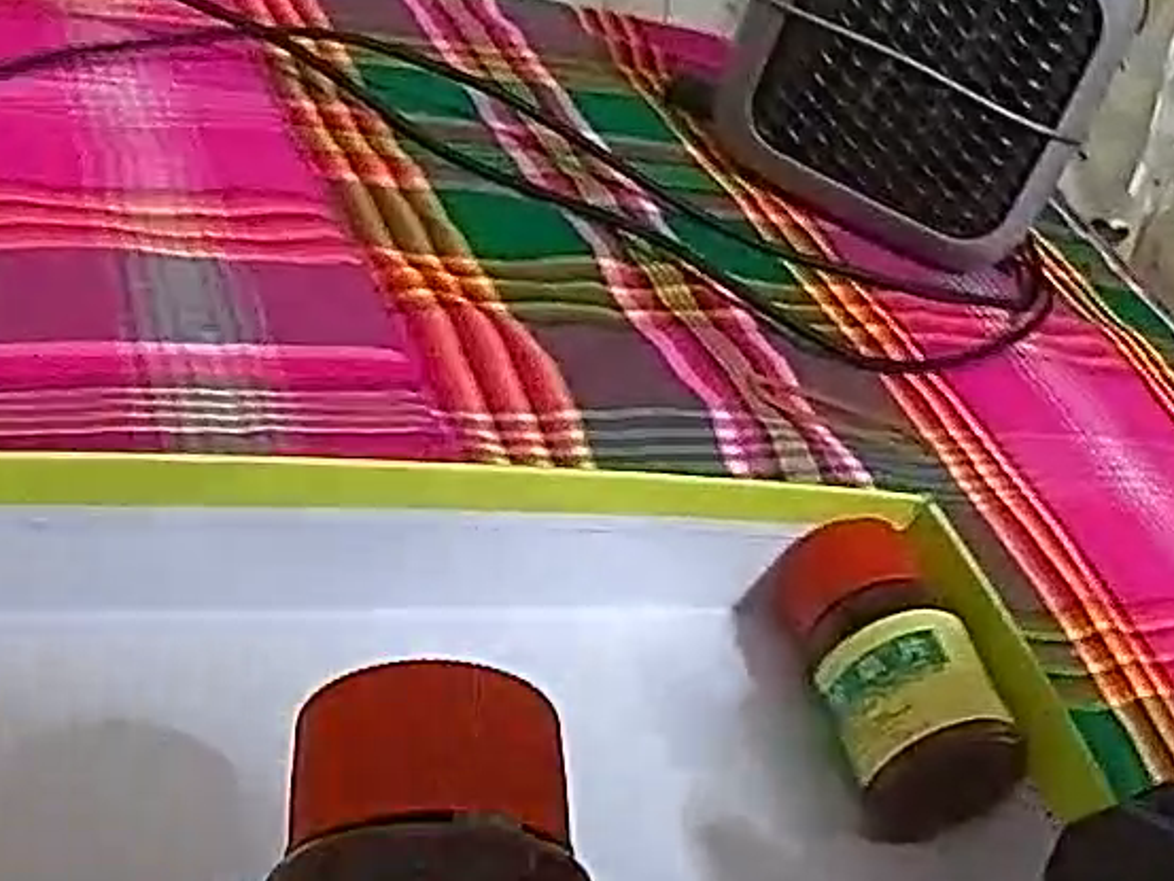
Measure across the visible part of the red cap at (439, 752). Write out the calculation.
Physical size: about 2.6 cm
Edges: (293, 754), (560, 751)
Apparent size = sqrt((560 - 293)^2 + (754 - 751)^2) = 267 px
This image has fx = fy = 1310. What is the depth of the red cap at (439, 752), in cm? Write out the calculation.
Depth = focal length * physical size / apparent size = 1310 * 2.6 / 267 = 12.8 cm
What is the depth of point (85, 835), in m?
0.186
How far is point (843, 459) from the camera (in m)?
0.313
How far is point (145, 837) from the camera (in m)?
0.189
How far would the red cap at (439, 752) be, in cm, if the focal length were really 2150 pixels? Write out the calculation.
Depth = focal length * physical size / apparent size = 2150 * 2.6 / 267 = 20.9 cm
